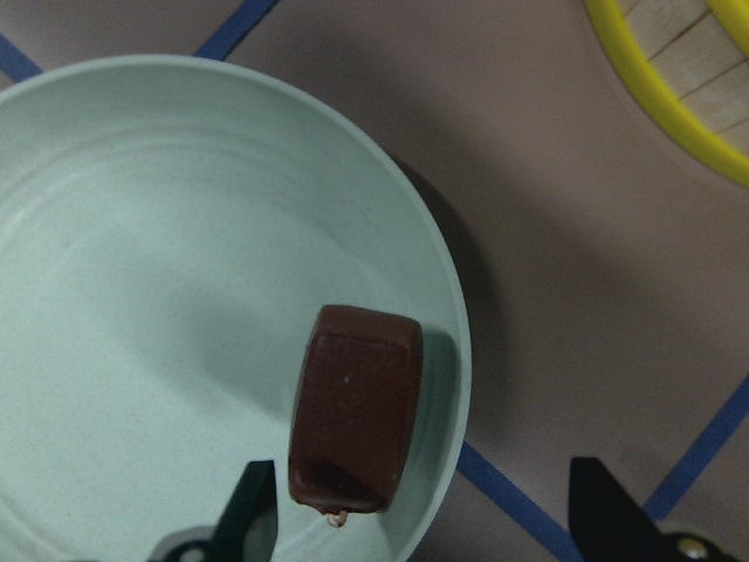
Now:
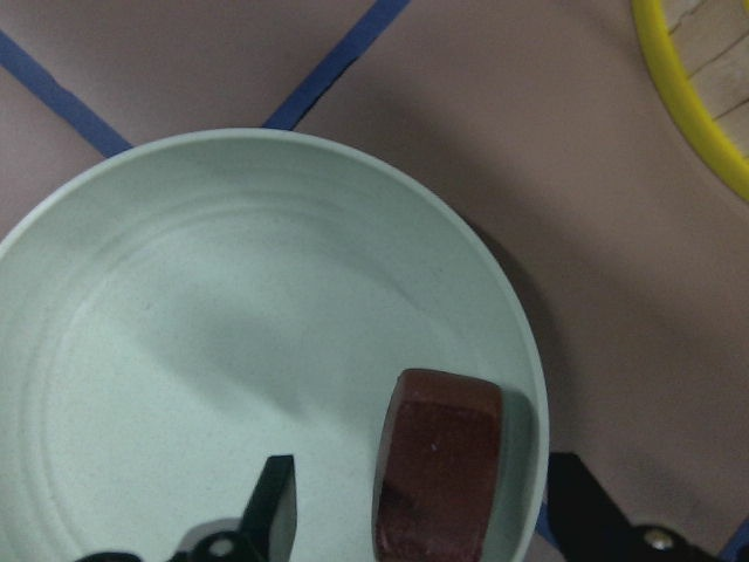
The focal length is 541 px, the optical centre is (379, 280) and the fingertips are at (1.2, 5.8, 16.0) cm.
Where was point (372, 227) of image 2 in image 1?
[300, 165]
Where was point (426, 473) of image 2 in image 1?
[339, 406]
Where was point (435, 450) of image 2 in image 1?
[348, 382]
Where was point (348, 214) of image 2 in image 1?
[275, 152]
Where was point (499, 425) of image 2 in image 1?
[418, 362]
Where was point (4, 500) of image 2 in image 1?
out of view
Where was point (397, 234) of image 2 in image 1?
[325, 173]
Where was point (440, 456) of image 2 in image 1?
[353, 388]
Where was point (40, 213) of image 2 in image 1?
out of view
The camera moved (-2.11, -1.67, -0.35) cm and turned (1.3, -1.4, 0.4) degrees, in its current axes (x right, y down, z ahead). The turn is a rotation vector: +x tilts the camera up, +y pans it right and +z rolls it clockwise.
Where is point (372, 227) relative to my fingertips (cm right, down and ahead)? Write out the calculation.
Match in image 1: (300, 165)
Lens distortion: small
Without the rotation = (300, 165) rotated by (-1.3, 1.4, -0.4) degrees = (313, 179)
Parallax in x = 313 − 372 = -59 px
Pixels from centre = 313 − 379 = -66 px
Depth = (focal length × move right − pixels from centre × move ahead) ÷ parallax = (541 × (-2.11) − (-66) × (-0.35)) ÷ (-59) = (-1141.51 − 23.1) ÷ (-59) = -1164.61 ÷ (-59) = 19.7 cm
Right of the camera = (x − centre x) × depth ÷ focal length = (372 − 379) × 19.7 ÷ 541 = -0.3 cm
Down from the camera = (y − centre y) × depth ÷ focal length = (227 − 280) × 19.7 ÷ 541 = -1.9 cm
Offset = (right, down, depth) − fingertips = (-0.3, -1.9, 19.7) − (1.2, 5.8, 16.0) = (-1.5, -7.7, 3.7) cm
Between the fingers? no
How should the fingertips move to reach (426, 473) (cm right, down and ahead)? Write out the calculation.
Match in image 1: (339, 406)
Lens distortion: small
Without the rotation = (339, 406) rotated by (-1.3, 1.4, -0.4) degrees = (353, 419)
Parallax in x = 353 − 426 = -73 px
Pixels from centre = 353 − 379 = -26 px
Depth = (focal length × move right − pixels from centre × move ahead) ÷ parallax = (541 × (-2.11) − (-26) × (-0.35)) ÷ (-73) = (-1141.51 − 9.1) ÷ (-73) = -1150.61 ÷ (-73) = 15.8 cm
Right of the camera = (x − centre x) × depth ÷ focal length = (426 − 379) × 15.8 ÷ 541 = 1.4 cm
Down from the camera = (y − centre y) × depth ÷ focal length = (473 − 280) × 15.8 ÷ 541 = 5.6 cm
Offset = (right, down, depth) − fingertips = (1.4, 5.6, 15.8) − (1.2, 5.8, 16.0) = (0.2, -0.2, -0.2) cm
Between the fingers? yes
